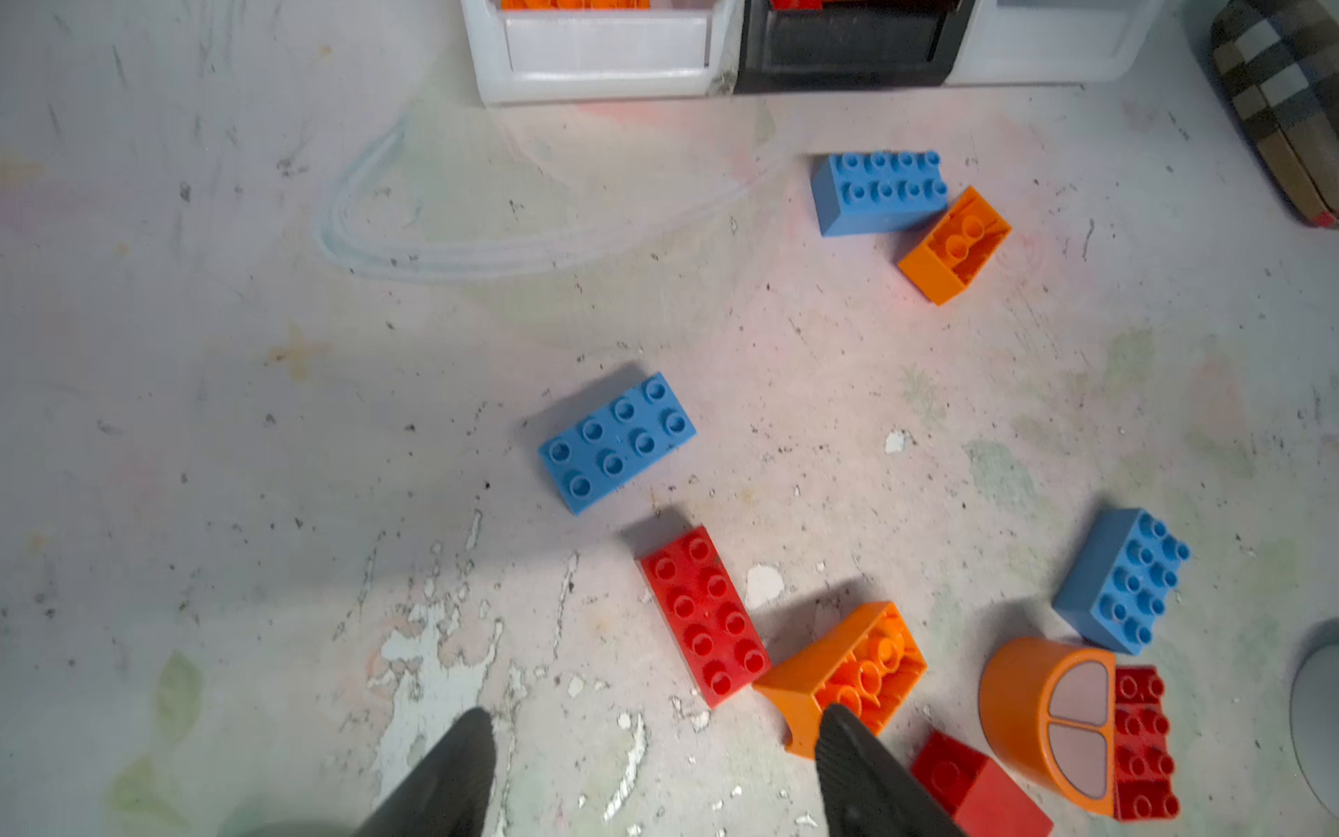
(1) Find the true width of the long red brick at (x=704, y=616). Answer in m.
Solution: 0.031 m
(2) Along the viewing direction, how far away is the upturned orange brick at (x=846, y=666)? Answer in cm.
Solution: 20.0 cm
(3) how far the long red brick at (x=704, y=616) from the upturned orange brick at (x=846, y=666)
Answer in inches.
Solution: 2.6 in
